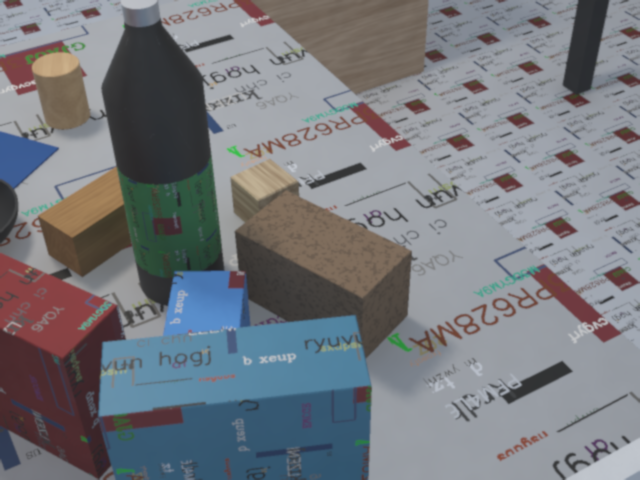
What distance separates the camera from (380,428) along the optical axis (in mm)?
808

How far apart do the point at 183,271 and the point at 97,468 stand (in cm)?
19.1

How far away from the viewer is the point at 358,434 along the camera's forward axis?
602 mm

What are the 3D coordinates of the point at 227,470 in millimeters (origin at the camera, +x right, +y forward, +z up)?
(-61, 609, -152)

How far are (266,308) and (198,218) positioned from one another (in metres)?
0.120

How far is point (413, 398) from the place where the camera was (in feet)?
2.729

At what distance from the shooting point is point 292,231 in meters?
0.873

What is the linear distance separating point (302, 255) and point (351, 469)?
0.869 ft

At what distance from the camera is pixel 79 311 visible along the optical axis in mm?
706

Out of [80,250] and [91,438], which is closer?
[91,438]

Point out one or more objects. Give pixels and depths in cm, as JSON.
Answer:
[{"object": "bottle", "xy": [162, 152], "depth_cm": 79.8}, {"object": "cylinder", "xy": [61, 90], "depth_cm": 112.2}]

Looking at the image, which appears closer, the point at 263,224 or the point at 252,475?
the point at 252,475

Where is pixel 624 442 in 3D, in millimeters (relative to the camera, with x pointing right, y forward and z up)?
(262, 793, -174)

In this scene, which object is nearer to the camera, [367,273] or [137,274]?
[367,273]

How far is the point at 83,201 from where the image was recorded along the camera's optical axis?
37.94 inches

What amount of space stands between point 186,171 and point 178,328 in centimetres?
14.0

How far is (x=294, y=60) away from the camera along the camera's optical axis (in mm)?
1278

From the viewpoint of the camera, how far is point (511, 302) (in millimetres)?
921
